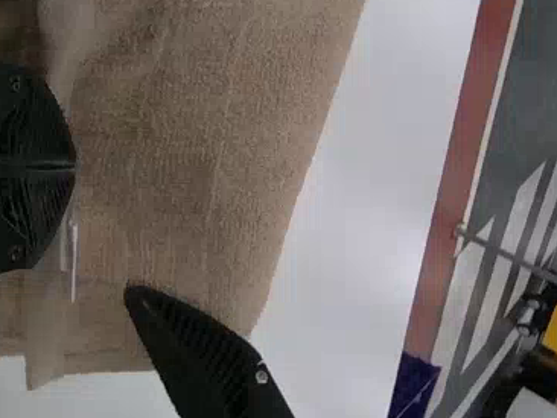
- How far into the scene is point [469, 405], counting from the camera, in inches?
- 279.0 inches.
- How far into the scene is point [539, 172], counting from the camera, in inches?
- 189.0 inches.
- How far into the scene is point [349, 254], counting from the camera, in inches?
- 19.9 inches.
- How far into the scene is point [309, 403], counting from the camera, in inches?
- 23.2 inches.
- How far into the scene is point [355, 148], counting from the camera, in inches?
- 16.9 inches.
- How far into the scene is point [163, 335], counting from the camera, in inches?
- 9.0 inches.
